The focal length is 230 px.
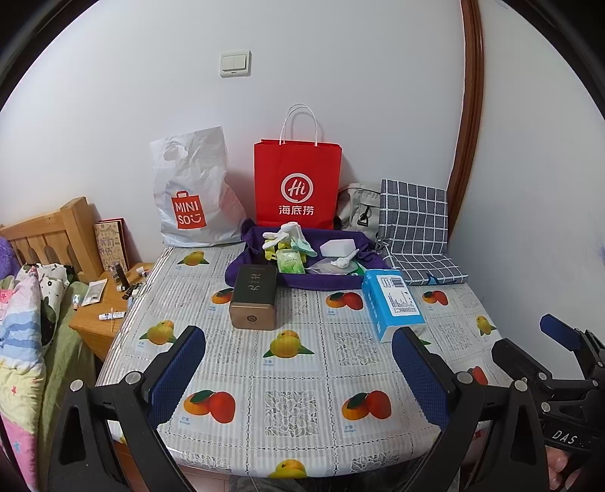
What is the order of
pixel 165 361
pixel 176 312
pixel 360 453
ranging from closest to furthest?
pixel 165 361, pixel 360 453, pixel 176 312

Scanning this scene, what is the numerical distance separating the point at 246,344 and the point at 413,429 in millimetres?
327

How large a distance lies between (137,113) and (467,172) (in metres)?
1.173

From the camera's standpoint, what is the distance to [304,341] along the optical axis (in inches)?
16.12

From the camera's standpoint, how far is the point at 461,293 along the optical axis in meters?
0.537

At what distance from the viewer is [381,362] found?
37.2 cm

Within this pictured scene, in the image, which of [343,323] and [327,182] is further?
[327,182]

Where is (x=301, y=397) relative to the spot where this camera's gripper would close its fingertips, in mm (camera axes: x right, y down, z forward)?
(4, 174, 189)

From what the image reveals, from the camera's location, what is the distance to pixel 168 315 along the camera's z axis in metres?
0.422

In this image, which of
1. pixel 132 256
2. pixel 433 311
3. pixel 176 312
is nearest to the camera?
pixel 176 312

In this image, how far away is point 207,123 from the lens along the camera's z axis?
0.571 m

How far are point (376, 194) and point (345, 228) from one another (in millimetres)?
153

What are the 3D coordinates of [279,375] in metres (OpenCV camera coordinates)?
(-0.032, 0.183, 0.349)

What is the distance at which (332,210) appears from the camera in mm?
646

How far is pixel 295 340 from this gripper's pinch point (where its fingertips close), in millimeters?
300

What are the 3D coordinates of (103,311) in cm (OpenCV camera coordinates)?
(-67.5, 16.6, 57.9)

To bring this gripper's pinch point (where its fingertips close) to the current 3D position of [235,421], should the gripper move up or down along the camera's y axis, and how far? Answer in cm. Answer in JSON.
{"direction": "down", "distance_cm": 19.8}

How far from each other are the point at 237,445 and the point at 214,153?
561mm

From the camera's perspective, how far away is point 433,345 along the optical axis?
15.79 inches

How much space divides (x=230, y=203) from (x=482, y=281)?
0.849 metres

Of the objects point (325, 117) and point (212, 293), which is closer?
point (212, 293)

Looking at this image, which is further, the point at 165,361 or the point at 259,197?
the point at 259,197

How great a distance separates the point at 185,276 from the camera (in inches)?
20.52

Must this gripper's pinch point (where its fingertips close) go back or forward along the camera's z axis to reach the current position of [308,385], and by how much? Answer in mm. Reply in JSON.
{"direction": "forward", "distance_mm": 209}

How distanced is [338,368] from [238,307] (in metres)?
0.202

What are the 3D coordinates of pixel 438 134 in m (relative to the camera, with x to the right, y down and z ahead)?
(0.494, -0.455, 0.624)

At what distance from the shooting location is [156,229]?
29.77 inches
